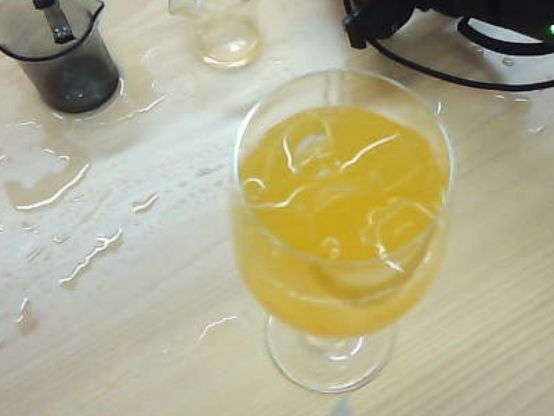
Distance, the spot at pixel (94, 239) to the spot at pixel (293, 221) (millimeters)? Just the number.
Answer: 230
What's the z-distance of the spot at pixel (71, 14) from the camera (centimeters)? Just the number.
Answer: 40.7
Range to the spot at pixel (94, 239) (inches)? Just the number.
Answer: 15.4
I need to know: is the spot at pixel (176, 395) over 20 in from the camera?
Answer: no
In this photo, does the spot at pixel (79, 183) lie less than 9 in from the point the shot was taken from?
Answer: no
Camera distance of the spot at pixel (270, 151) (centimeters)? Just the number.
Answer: 19.7
